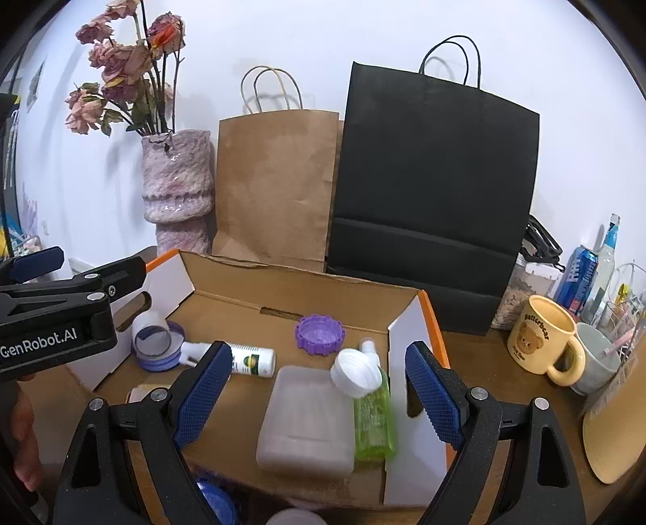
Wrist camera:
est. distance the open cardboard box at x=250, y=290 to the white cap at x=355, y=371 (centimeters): 18
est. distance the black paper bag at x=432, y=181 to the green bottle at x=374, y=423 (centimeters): 25
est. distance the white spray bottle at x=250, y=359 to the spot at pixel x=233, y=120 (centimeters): 35
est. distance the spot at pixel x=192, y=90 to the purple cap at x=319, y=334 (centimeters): 49
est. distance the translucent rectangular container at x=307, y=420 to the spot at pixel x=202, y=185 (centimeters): 36
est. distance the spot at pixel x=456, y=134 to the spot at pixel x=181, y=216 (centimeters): 39
